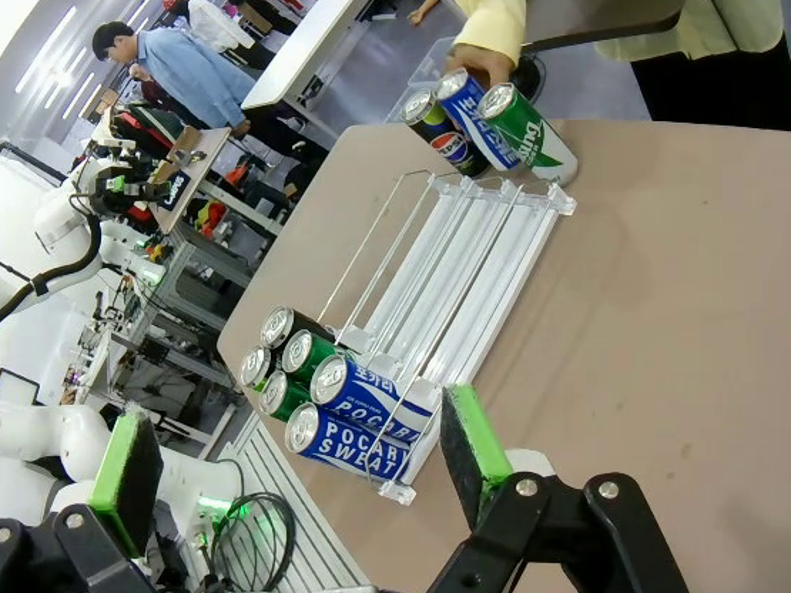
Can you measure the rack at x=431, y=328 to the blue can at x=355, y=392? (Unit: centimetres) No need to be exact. Roughly 18 cm in a straight line.
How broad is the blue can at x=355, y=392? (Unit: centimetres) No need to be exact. My estimate is 5 cm.
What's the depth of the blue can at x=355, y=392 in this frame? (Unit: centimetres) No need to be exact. It's about 48 cm away.
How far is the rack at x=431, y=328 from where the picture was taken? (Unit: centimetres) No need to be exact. I'd say 62 cm.
